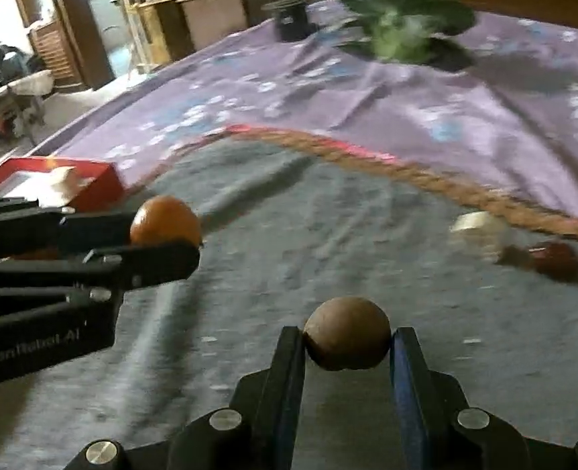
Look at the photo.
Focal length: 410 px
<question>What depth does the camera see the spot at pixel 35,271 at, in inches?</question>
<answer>Roughly 4.6 in from the viewpoint.</answer>
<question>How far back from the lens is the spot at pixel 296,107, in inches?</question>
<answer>Approximately 15.6 in.</answer>
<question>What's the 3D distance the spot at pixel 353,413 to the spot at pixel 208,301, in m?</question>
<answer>Roughly 0.104 m.</answer>
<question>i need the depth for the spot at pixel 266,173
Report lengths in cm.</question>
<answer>I'd say 30.1 cm.</answer>
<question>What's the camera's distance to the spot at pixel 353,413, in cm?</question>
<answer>It's 16.5 cm away.</answer>
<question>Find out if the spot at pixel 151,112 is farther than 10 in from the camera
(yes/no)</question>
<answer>yes</answer>
